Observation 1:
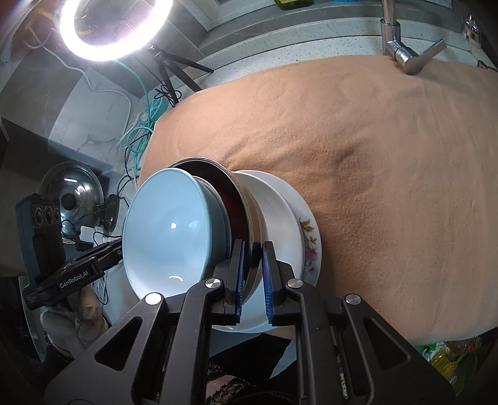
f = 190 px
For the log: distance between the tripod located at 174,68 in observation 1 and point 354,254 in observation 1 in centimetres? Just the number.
48

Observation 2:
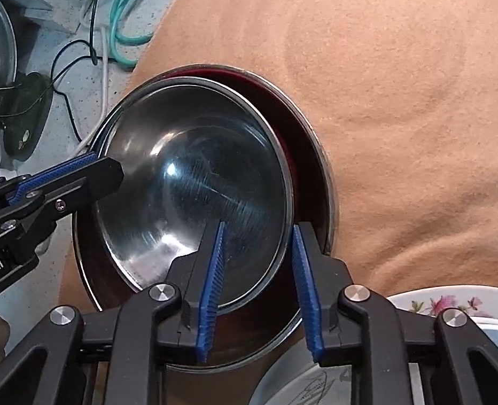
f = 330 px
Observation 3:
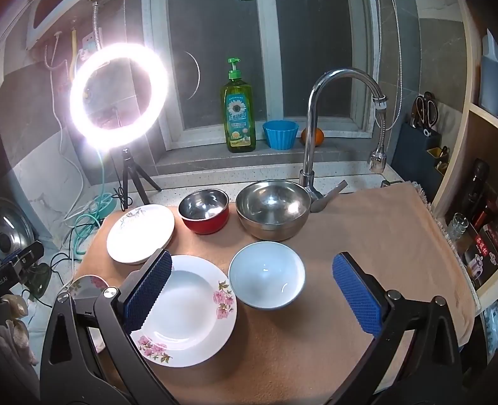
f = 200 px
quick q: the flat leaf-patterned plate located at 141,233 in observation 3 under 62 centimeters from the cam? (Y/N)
Y.

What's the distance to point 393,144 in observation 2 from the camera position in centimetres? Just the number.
17

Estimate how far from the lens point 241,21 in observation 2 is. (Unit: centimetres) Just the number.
21

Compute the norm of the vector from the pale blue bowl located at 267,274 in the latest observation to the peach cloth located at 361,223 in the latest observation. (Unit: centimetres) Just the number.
24

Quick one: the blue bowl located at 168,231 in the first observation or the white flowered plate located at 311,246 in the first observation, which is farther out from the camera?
white flowered plate

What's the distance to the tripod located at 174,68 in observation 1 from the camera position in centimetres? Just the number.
34

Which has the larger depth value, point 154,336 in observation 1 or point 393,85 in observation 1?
point 393,85 in observation 1

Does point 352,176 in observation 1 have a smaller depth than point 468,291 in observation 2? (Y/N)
N.

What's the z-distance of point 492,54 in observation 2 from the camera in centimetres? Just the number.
14

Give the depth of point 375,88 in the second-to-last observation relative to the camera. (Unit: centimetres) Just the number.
17

